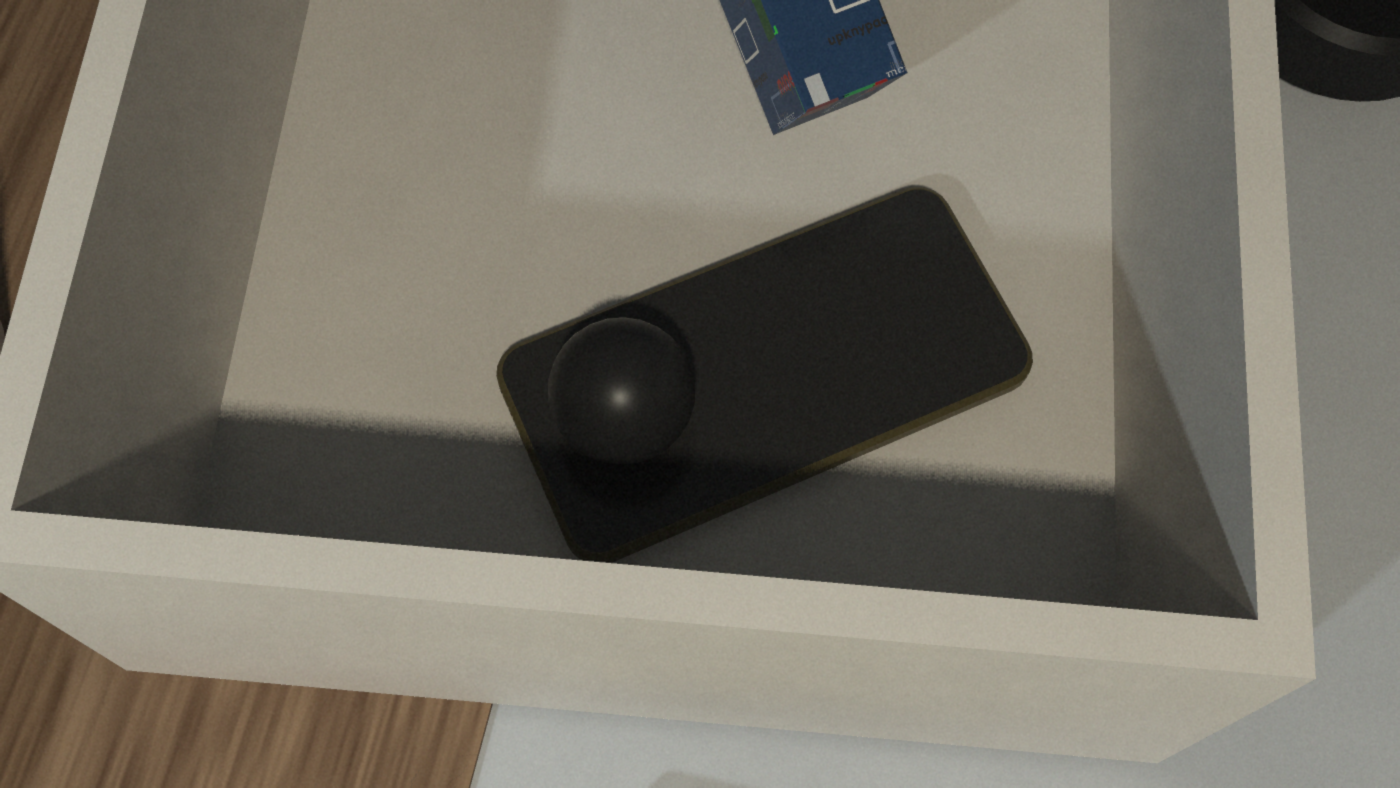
distance from point (198, 103) to the phone at (784, 369):
7.4 inches.
point (15, 480)-to-point (299, 421) depth gap:
5.2 inches.
the phone at (784, 369) or point (538, 602) in front:
Point (538, 602).
point (486, 145)/point (1142, 460) closer to camera:
Point (1142, 460).
point (486, 145) to point (299, 421) dist:
4.4 inches.
which nearer point (283, 17) vs point (198, 103):
Point (198, 103).
